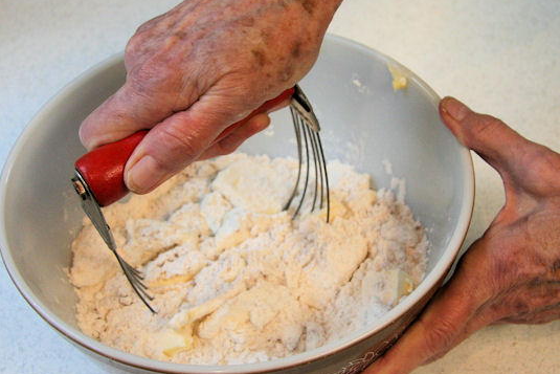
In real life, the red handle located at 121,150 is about 4.6 in long.
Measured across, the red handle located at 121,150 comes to 1.1 in.
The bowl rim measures 8.9 in across.
